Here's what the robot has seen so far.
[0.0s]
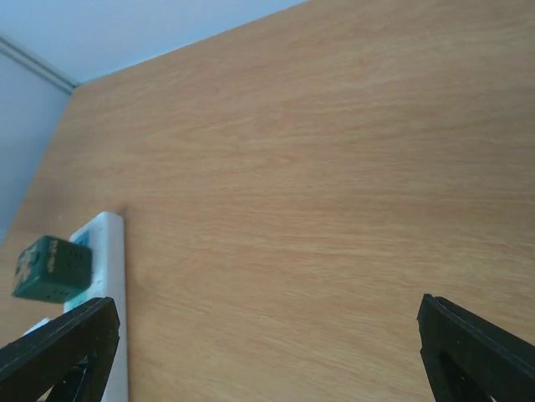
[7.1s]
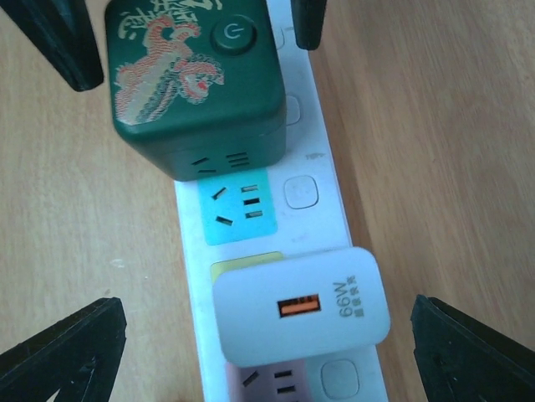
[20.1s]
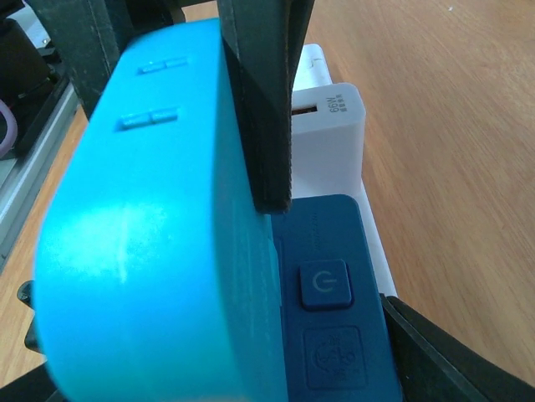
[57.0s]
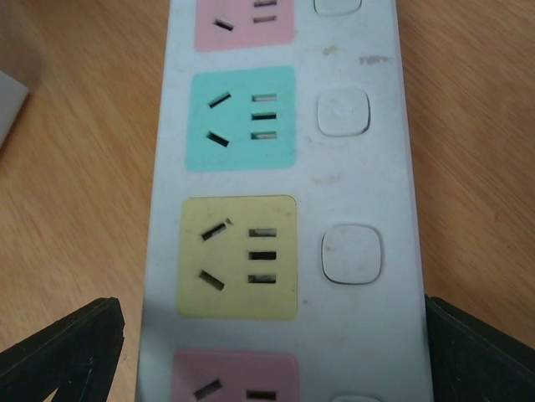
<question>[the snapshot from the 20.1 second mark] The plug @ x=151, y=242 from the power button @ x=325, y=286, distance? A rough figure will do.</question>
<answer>roughly 6 cm</answer>
